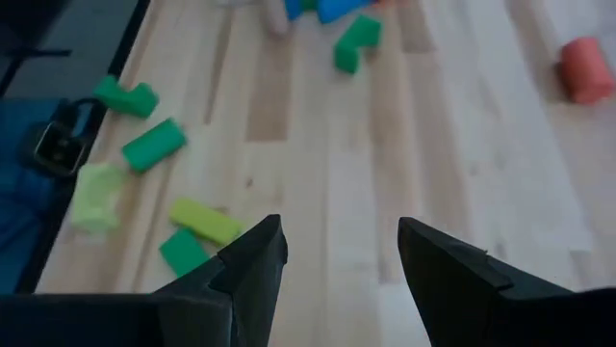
Operator: Swiping on a touchscreen showing this image from the short green block located at (136,102) straight over to the small green block located at (345,53), would the swipe go right or left?
Robot: Right.
Operator: In a left-right mirrored copy of the photo, which side of the small green block located at (345,53) is the short green block located at (136,102) on, left or right?
Robot: Right.
